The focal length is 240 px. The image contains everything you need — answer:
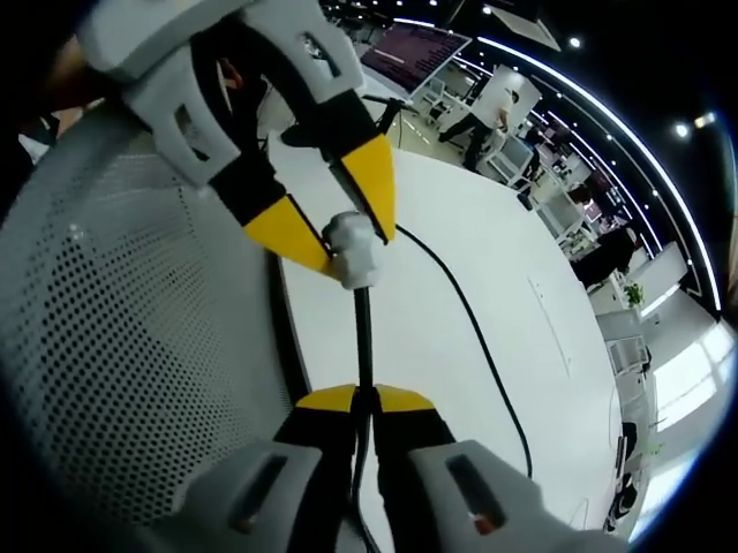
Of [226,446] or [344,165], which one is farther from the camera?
[226,446]

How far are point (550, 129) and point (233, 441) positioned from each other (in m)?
4.33

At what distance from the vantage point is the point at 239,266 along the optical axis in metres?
0.26

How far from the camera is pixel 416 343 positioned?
0.30 meters

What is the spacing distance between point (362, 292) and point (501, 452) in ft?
1.17

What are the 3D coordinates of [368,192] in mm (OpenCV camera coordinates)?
(0, -35, 96)

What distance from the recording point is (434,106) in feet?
12.49

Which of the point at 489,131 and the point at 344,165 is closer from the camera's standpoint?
the point at 344,165

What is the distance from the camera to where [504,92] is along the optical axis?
2412mm

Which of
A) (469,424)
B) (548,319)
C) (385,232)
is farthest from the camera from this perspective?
(548,319)

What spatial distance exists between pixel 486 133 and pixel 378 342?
4049mm

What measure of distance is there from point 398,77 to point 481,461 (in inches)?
27.69

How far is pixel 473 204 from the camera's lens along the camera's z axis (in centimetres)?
62.1

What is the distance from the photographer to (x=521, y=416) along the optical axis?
30.1cm

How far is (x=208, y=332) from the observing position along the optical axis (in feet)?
0.68

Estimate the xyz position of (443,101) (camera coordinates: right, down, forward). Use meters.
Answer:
(1.495, -3.506, 3.727)

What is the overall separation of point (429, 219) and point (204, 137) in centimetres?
45.3

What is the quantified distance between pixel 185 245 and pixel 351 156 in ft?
0.88

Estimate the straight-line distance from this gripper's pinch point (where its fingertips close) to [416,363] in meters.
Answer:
0.18

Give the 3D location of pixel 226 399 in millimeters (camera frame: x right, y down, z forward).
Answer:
(-134, 115, 182)

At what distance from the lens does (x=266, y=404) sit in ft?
0.65

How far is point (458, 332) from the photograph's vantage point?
0.34 metres

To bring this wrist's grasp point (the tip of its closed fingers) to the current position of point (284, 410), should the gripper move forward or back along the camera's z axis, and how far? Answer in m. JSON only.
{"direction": "forward", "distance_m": 0.075}

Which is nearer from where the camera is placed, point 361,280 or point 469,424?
point 361,280

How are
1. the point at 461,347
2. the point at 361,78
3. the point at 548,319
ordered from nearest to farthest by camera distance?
1. the point at 361,78
2. the point at 461,347
3. the point at 548,319

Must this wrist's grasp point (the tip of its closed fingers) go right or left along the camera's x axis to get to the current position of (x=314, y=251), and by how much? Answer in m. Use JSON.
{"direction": "left", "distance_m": 0.026}

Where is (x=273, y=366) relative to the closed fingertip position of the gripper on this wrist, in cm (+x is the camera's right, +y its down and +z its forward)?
(-9.9, 2.8, 9.6)
